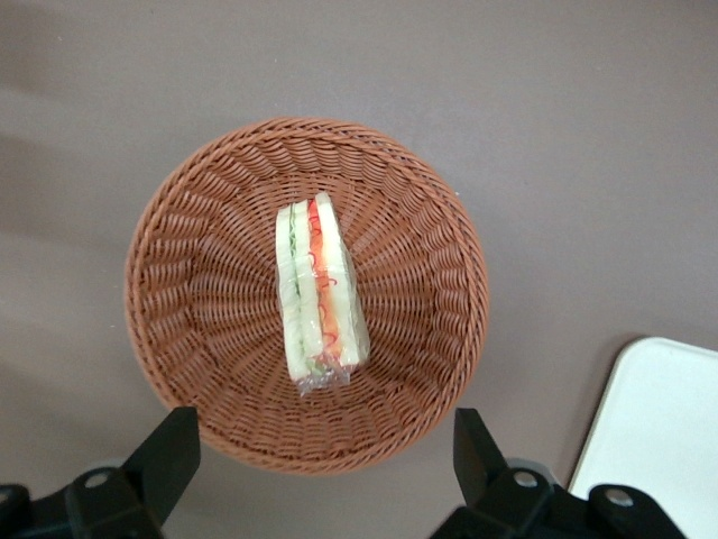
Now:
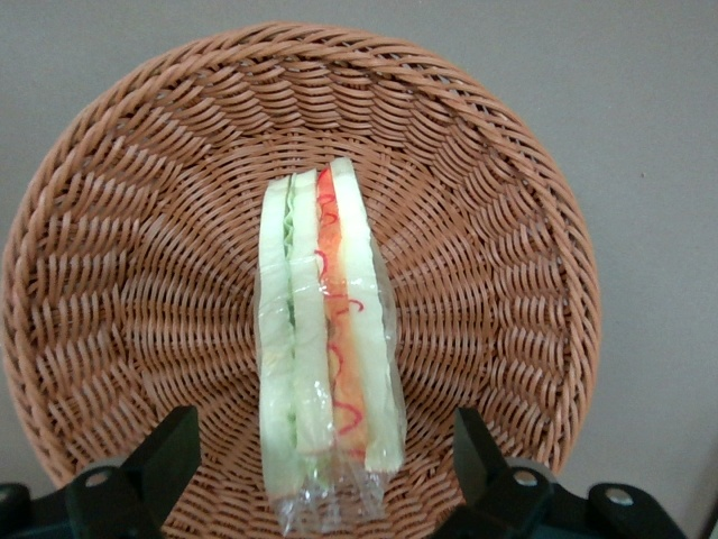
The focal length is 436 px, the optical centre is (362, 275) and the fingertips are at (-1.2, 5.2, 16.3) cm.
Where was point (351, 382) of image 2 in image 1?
[331, 321]
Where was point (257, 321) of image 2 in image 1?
[278, 294]
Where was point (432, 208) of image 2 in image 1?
[384, 217]
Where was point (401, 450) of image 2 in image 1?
[359, 354]
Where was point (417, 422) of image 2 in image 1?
[387, 357]
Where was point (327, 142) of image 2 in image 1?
[313, 179]
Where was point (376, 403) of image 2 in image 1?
[344, 331]
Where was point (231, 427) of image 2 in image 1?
[266, 368]
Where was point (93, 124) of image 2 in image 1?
[173, 186]
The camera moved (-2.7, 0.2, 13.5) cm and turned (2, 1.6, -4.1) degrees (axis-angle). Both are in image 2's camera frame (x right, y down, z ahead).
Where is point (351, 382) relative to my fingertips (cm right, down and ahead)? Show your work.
In image 1: (331, 321)
Lens distortion: small
Without the rotation = (331, 321) rotated by (-2, -1.6, 4.1) degrees = (315, 334)
Shift in y = 334 - 382 = -48 px
Pixels from centre = 334 - 275 = 59 px
Depth = (focal length * move down - pixels from centre * move ahead) / shift = (436 * 0.2 - 59 * 13.5) / (-48) = (87.2 - 796.5) / (-48) = -709.3 / (-48) = 14.8 cm
Right of the camera = (x - centre x) * depth / focal length = (351 - 362) * 14.8 / 436 = -0.4 cm
Down from the camera = (y - centre y) * depth / focal length = (382 - 275) * 14.8 / 436 = 3.6 cm
From the fingertips = (right, down, depth) - fingertips = (-0.4, 3.6, 14.8) - (-1.2, 5.2, 16.3) = (0.8, -1.6, -1.5) cm
Would the fingertips close on that exact spot? no
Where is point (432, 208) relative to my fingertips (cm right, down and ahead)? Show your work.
In image 1: (384, 217)
Lens distortion: small
Without the rotation = (384, 217) rotated by (-2, -1.6, 4.1) degrees = (375, 234)
Shift in x = 375 - 432 = -57 px
Pixels from centre = 375 - 362 = 13 px
Depth = (focal length * move right - pixels from centre * move ahead) / shift = (436 * (-2.7) - 13 * 13.5) / (-57) = (-1177.2 - 175.5) / (-57) = -1352.7 / (-57) = 23.7 cm
Right of the camera = (x - centre x) * depth / focal length = (432 - 362) * 23.7 / 436 = 3.8 cm
Down from the camera = (y - centre y) * depth / focal length = (208 - 275) * 23.7 / 436 = -3.6 cm
From the fingertips = (right, down, depth) - fingertips = (3.8, -3.6, 23.7) - (-1.2, 5.2, 16.3) = (5.0, -8.8, 7.4) cm
Would the fingertips close on that exact spot? no
